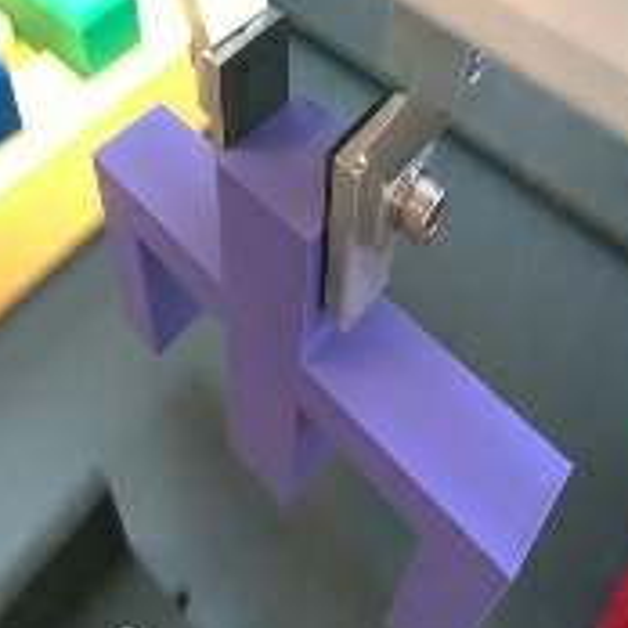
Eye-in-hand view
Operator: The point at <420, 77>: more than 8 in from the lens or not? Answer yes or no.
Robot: No.
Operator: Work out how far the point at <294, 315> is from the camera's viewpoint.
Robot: ~5.7 in.
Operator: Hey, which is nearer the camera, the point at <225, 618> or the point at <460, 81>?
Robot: The point at <460, 81>.
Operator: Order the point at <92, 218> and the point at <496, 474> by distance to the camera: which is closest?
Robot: The point at <496, 474>.
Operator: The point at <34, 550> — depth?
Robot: ~6.9 in.
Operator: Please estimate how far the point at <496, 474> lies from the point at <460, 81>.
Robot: ~3.0 in.
